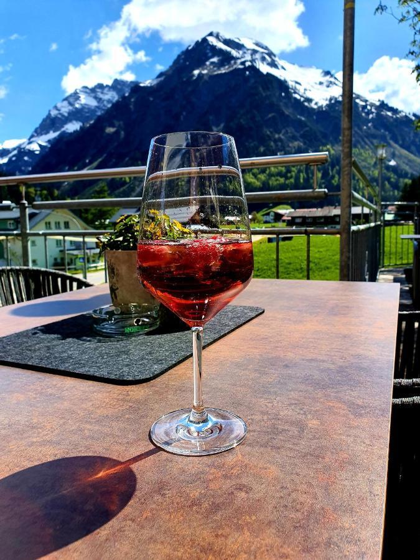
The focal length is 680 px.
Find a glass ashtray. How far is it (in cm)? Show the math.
Pixel: (126, 320)
Edge pixels: (93, 323), (158, 317)
Span in the image = √((158 - 93)² + (323 - 317)²) = 65 px
Actual span ≈ 10.0 cm
Depth = focal length × actual span / span in the image = 680 × 10.0 / 65 = 104.6 cm
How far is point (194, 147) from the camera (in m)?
0.81
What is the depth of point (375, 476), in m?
0.74
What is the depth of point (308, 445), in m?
0.77
